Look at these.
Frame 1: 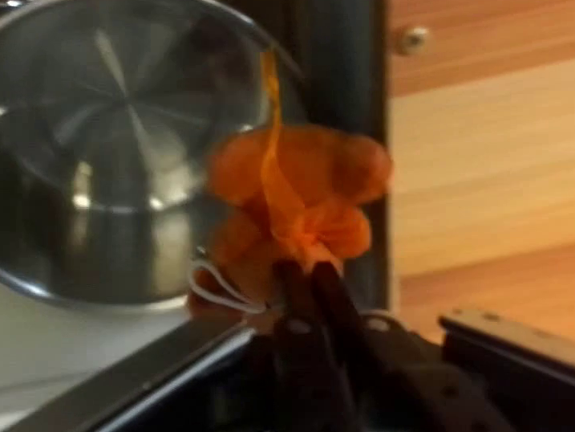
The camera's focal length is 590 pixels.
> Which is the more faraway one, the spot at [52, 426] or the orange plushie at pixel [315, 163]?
The orange plushie at pixel [315, 163].
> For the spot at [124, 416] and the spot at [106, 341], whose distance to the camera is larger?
The spot at [106, 341].
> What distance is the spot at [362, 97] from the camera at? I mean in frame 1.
17.1 centimetres.
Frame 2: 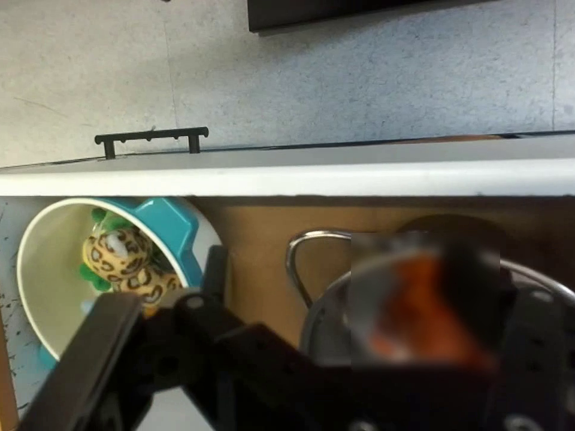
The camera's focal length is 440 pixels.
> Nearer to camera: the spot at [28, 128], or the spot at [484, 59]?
The spot at [484, 59].
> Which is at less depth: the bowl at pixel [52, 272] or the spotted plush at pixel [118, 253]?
The spotted plush.
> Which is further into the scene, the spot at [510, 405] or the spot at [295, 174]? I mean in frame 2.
The spot at [295, 174].
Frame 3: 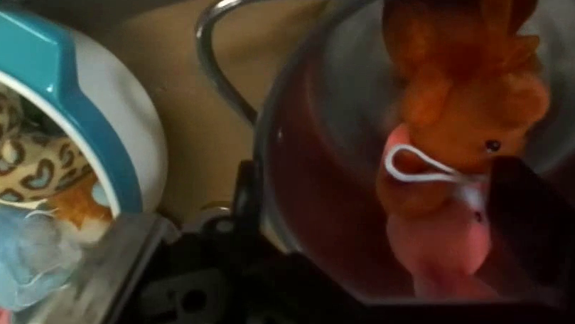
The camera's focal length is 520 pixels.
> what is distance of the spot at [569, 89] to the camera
17.8 centimetres.
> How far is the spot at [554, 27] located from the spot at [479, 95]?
4.5 centimetres.
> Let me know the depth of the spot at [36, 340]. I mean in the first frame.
22.2 centimetres.
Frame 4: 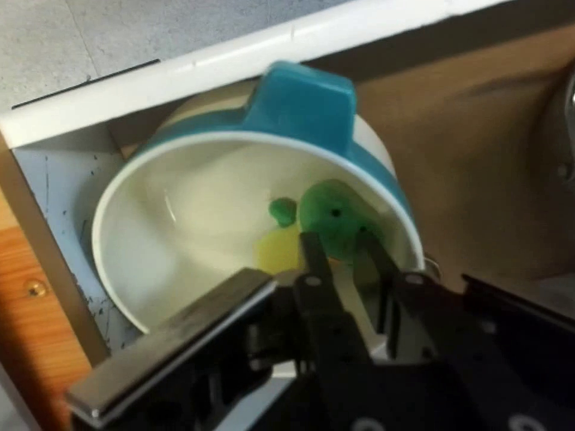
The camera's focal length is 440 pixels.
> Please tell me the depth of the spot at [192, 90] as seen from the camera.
13.1 centimetres.
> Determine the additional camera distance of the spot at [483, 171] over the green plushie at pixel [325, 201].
4.2 centimetres.
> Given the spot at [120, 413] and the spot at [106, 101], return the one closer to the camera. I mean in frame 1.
The spot at [120, 413].
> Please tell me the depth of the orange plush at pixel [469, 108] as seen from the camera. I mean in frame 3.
15.5 centimetres.
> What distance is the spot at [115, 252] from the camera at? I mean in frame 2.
23.2 centimetres.
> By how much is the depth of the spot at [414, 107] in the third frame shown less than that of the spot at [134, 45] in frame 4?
49.8 centimetres.
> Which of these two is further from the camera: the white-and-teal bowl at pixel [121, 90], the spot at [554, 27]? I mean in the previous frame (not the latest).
The white-and-teal bowl at pixel [121, 90].
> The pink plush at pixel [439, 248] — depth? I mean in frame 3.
17.3 centimetres.
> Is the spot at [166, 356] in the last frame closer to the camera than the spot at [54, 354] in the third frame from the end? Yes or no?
Yes.
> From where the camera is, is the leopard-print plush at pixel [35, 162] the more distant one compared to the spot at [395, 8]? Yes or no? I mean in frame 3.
Yes.
